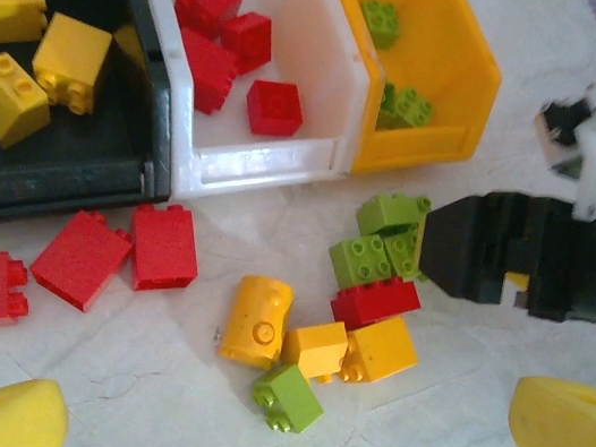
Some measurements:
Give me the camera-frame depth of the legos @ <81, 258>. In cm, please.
21.6 centimeters

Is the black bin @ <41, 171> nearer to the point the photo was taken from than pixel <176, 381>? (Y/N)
Y

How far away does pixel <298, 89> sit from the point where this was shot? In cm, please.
32.4 centimeters

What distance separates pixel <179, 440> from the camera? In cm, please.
23.5 centimeters

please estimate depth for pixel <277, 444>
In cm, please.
25.6 centimeters

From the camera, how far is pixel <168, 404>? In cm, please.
23.9 centimeters

